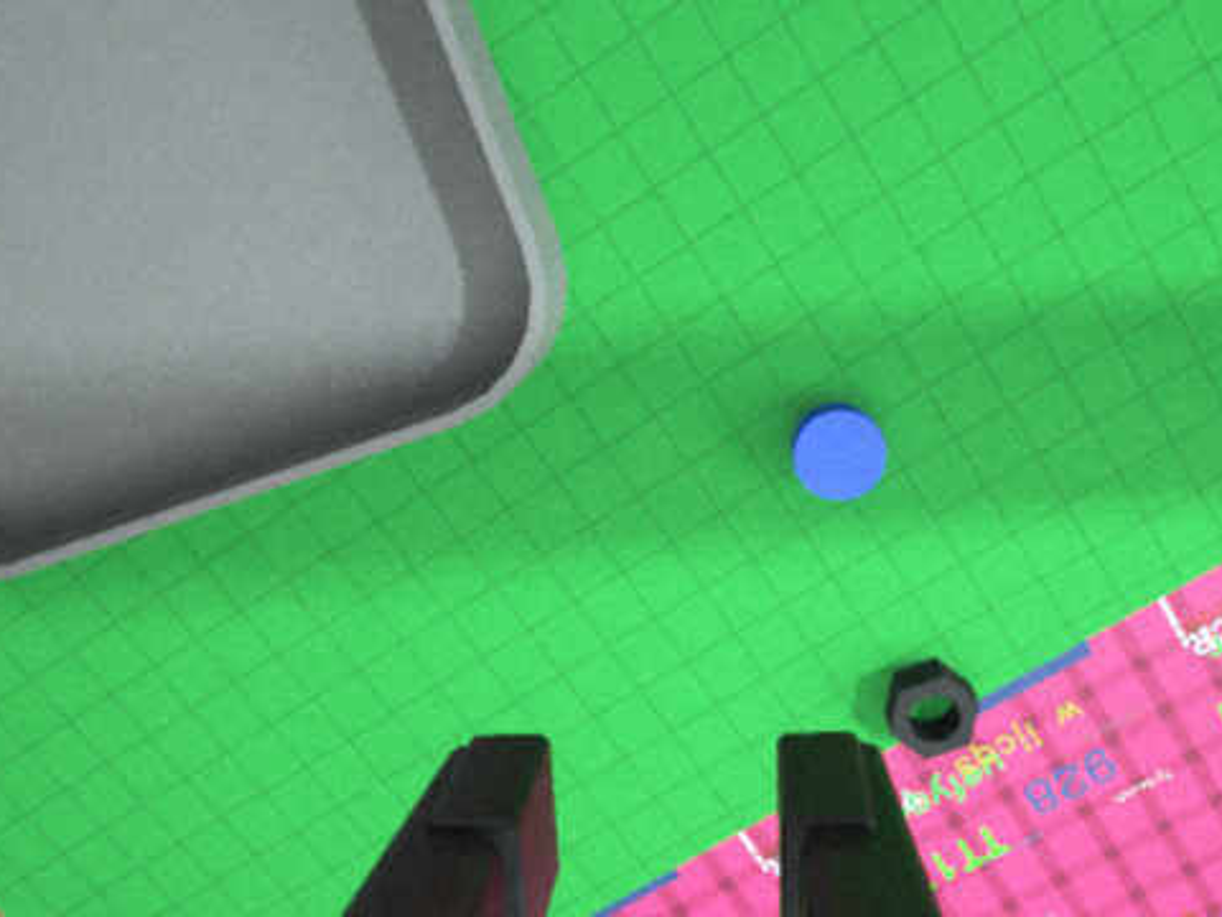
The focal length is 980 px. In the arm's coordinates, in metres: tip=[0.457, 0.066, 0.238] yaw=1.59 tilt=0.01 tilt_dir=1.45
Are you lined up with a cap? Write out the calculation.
Cap: pixel (838, 452)
Spot straight below the gripper: (711, 416)
Error right in the image ≈ 0.037 m
Error up in the image ≈ -0.008 m
Image right, in the arm's axes = (cos(yaw), sin(yaw)) = (cos(1.59), sin(1.59)) = (-0.019, 1.000)
Image up, in the arm's axes = (-sin(yaw), cos(yaw)) = (-1.000, -0.019)
Move = error right · image right + error up · image up = 0.037 · (-0.019, 1.000) + (-0.008) · (-1.000, -0.019) = (0.007, 0.037) m
Goal = tip + move = (0.457, 0.066) + (0.007, 0.037) = (0.464, 0.103) m
Length of the move = √(0.007² + 0.037²) = 0.038 m
Lined up (within 0.02 m)? 0.038 ≥ 0.02, so no
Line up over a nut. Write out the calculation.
Nut: pixel (940, 727)
Spot straight below the gripper: (711, 416)
Error right in the image ≈ 0.071 m
Error up in the image ≈ -0.101 m
Image right, in the arm's axes = (cos(yaw), sin(yaw)) = (cos(1.59), sin(1.59)) = (-0.019, 1.000)
Image up, in the arm's axes = (-sin(yaw), cos(yaw)) = (-1.000, -0.019)
Move = error right · image right + error up · image up = 0.071 · (-0.019, 1.000) + (-0.101) · (-1.000, -0.019) = (0.100, 0.073) m
Goal = tip + move = (0.457, 0.066) + (0.100, 0.073) = (0.557, 0.139) m
Length of the move = √(0.100² + 0.073²) = 0.124 m
Already lined up (within 0.02 m)? 0.124 ≥ 0.02, so no
